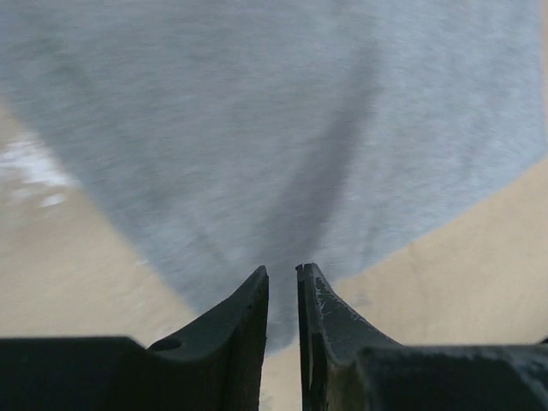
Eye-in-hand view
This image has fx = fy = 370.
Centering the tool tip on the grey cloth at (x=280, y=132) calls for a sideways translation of 0.7 cm to the left.
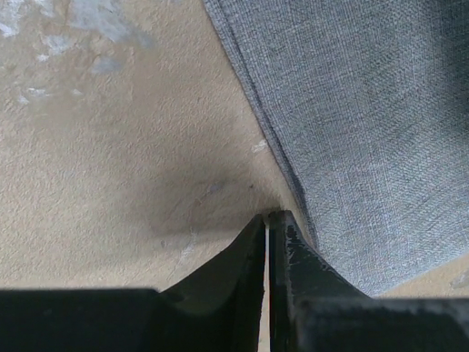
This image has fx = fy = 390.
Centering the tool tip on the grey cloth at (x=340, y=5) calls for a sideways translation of 2.2 cm to the right.
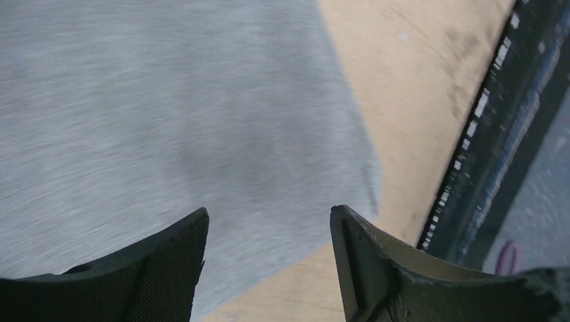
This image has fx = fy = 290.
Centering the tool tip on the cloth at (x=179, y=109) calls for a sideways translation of 5.5 cm to the left.
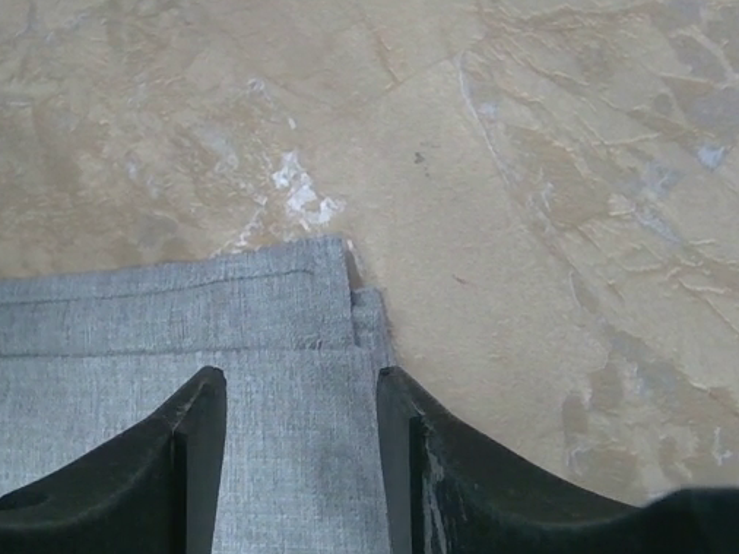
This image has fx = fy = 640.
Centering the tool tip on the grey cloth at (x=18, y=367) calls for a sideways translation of 10.0 cm to the left.
